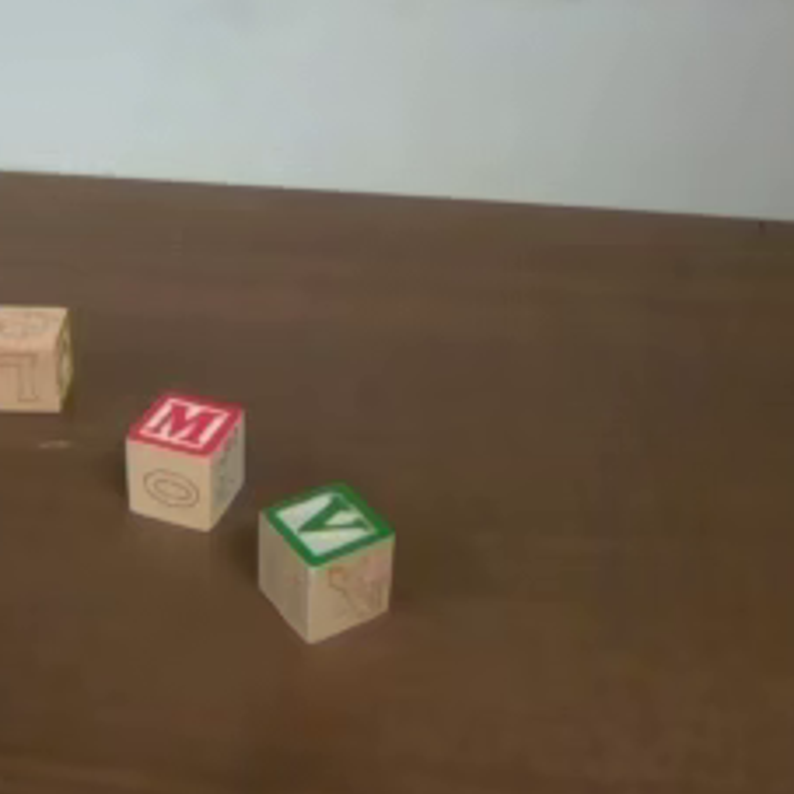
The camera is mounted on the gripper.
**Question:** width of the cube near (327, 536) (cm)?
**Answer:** Around 4.3 centimetres.

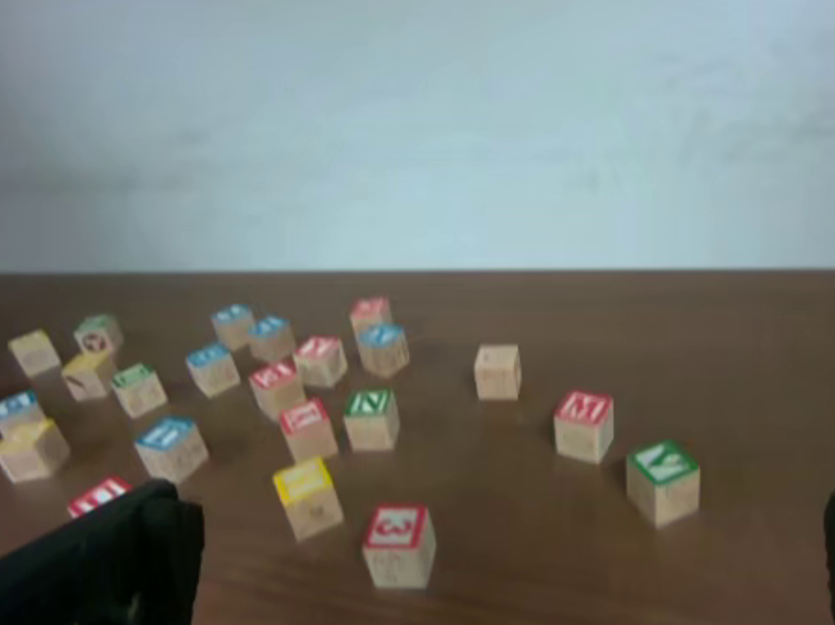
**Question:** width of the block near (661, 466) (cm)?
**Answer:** Around 3.9 centimetres.

